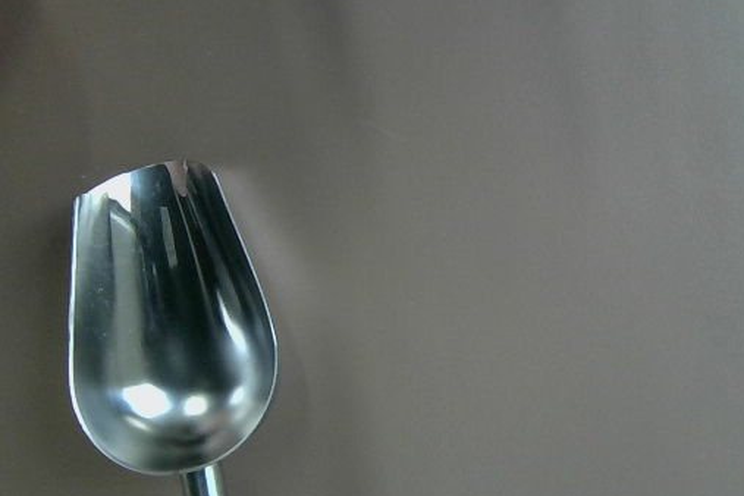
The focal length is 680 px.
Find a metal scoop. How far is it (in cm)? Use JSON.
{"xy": [169, 333], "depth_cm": 32.4}
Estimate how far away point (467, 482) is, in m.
0.359
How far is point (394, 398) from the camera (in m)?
0.355
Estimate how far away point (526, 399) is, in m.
0.356
